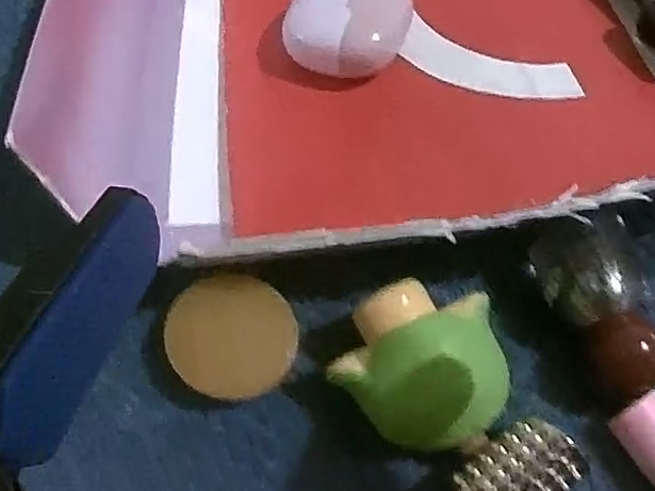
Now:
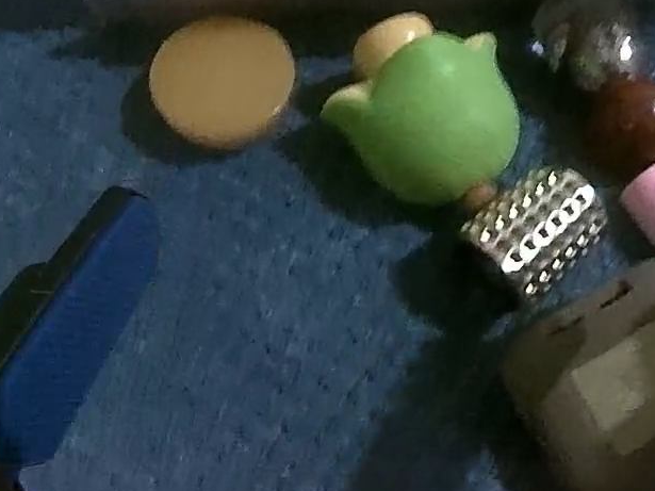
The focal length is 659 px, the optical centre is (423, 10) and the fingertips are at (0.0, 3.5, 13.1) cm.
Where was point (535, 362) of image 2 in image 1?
out of view
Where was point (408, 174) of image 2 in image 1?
[406, 429]
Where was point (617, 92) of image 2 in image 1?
[607, 331]
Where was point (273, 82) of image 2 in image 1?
[279, 347]
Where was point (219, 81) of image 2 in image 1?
[230, 345]
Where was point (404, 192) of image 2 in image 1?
[403, 441]
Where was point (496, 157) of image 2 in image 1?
[488, 411]
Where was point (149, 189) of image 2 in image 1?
[174, 429]
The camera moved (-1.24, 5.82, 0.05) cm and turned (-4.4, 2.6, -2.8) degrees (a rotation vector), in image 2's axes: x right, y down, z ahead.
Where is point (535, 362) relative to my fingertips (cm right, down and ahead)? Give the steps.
Same point in image 1: out of view, so can't triangulate
Estimated depth ≈ 12.4 cm
Right of the camera ≈ 2.4 cm
Down from the camera ≈ 7.5 cm
Offset = (right, down, depth) - fingertips = (2.4, 7.5, 12.4) - (0.0, 3.5, 13.1) = (2.4, 4.0, -0.7) cm
Between the fingers? no
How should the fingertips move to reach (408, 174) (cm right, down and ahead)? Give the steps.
Same point in image 1: (406, 429)
Lens distortion: too large to triangulate
Estimated depth ≈ 14.8 cm
Right of the camera = (x - centre x) · depth / focal length = (408 - 423) · 14.8 / 659 = -0.3 cm
Down from the camera = (y - centre y) · depth / focal length = (174 - 10) · 14.8 / 659 = 3.7 cm
Offset = (right, down, depth) - fingertips = (-0.3, 3.7, 14.8) - (0.0, 3.5, 13.1) = (-0.3, 0.2, 1.7) cm
Between the fingers? no
